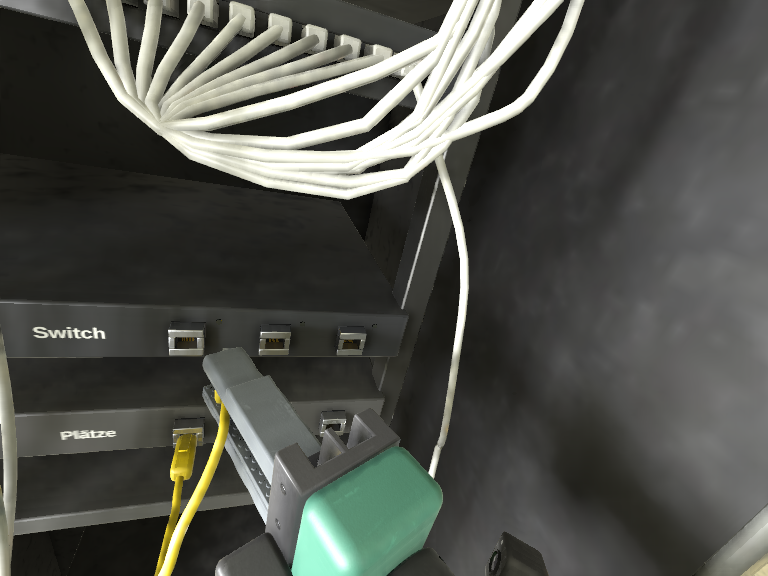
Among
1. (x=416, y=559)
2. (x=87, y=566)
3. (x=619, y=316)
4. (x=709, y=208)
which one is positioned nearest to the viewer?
(x=416, y=559)

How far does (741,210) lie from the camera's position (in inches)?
7.56

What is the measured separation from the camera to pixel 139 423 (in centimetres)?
29.6

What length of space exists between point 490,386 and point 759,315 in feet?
0.740

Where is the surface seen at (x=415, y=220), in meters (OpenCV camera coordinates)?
(0.026, -0.056, 0.309)

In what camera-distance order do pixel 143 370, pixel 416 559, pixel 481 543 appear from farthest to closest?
pixel 481 543 → pixel 143 370 → pixel 416 559

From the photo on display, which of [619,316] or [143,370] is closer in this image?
[619,316]

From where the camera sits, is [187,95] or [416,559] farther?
[187,95]

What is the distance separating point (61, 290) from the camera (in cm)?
24.7

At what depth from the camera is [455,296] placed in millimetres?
450

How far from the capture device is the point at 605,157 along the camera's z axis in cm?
26.9

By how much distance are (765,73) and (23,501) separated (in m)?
0.598

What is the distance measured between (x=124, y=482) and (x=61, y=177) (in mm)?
343

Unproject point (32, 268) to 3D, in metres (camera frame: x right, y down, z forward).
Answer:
(-0.246, -0.014, 0.261)

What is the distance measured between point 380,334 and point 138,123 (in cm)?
58.2

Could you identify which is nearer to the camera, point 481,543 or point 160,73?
point 160,73

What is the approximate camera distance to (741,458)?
7.32 inches

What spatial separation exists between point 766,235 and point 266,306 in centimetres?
29.7

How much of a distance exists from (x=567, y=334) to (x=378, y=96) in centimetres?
22.1

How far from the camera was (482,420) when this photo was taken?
386 mm

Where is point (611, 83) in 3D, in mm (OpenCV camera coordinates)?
(163, -147, 268)

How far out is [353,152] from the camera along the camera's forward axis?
0.156 metres

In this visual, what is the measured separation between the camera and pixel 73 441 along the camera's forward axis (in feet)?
0.944
